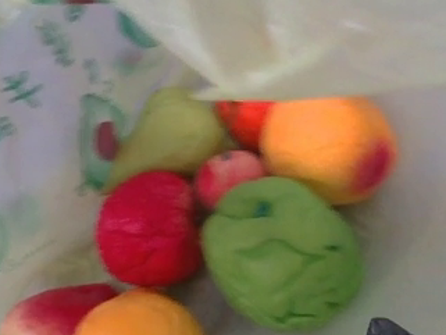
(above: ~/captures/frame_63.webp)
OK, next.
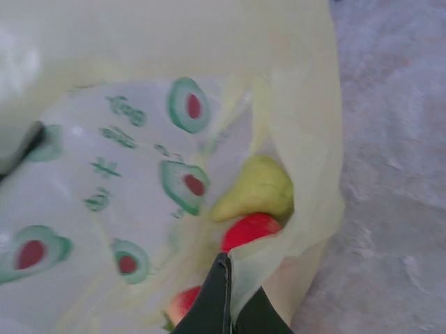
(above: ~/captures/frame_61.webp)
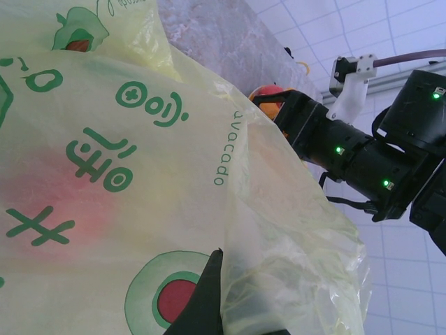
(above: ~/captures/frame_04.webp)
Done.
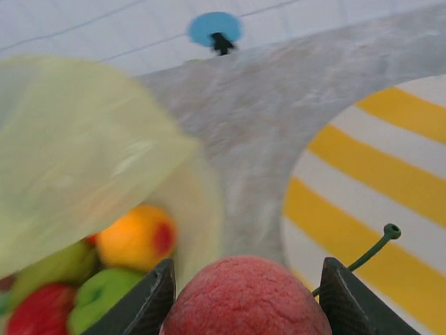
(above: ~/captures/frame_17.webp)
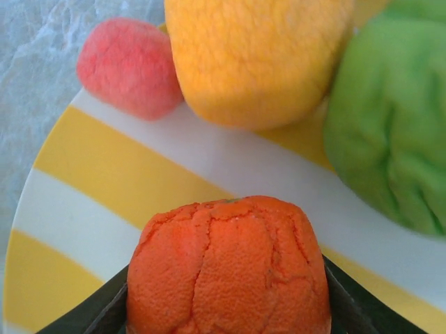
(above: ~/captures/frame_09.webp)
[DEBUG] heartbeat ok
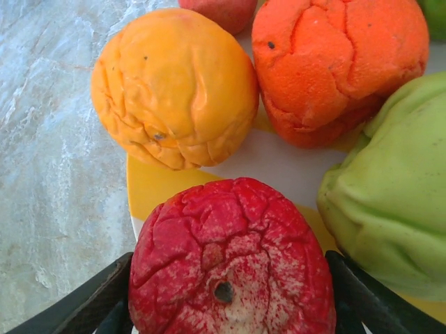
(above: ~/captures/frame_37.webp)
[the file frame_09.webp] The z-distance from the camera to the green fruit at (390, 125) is 6.2 cm.
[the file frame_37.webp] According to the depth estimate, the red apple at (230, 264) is 7.2 cm from the camera.
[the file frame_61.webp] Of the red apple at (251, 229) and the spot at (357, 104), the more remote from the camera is the spot at (357, 104).
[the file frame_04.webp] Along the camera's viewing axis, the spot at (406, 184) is 24.4 cm out.
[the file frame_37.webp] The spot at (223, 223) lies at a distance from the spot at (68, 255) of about 13.0 cm.
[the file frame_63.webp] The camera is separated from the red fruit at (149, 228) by 29.2 cm.
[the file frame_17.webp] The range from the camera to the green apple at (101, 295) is 27.5 cm.
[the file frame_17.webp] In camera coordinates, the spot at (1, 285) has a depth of 32.2 cm.
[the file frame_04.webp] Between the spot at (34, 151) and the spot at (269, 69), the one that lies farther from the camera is the spot at (269, 69).
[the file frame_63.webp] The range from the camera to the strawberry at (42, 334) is 28.1 cm.
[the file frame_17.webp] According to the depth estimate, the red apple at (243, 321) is 7.1 cm from the camera.
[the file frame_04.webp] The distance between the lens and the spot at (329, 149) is 29.6 cm.
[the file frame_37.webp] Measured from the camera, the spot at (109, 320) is 8.0 cm away.
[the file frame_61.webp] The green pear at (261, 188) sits 26.6 cm from the camera.
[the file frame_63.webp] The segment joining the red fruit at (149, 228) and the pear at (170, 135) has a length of 6.2 cm.
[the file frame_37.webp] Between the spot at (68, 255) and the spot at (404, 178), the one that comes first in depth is the spot at (404, 178).
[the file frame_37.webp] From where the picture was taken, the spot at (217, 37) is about 9.0 cm away.
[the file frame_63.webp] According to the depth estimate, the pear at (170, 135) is 32.5 cm from the camera.
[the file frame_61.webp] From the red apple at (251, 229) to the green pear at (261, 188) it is 4.1 cm.
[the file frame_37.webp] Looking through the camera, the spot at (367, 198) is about 6.7 cm away.
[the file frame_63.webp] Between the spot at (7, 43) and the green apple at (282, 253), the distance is 15.7 cm.
